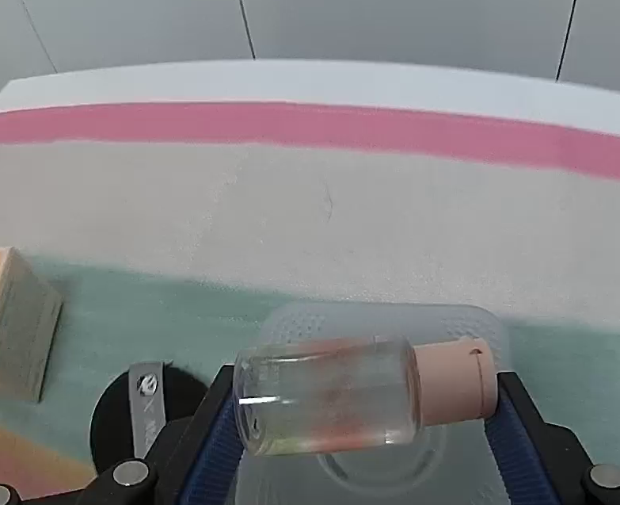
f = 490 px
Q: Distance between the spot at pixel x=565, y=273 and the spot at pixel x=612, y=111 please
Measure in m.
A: 0.116 meters
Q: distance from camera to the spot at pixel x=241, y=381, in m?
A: 0.110 meters
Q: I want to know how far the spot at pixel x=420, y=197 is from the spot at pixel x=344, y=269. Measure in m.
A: 0.047 meters
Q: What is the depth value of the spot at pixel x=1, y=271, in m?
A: 0.159 meters
